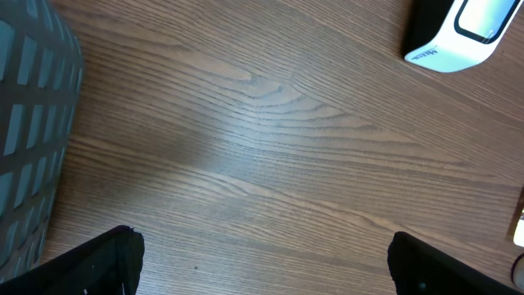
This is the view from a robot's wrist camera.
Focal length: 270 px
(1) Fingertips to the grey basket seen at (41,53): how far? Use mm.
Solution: 154 millimeters
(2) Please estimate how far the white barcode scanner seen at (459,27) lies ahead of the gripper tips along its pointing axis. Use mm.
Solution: 259 millimeters
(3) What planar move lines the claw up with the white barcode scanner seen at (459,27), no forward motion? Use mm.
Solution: Right 224 millimeters, then up 64 millimeters
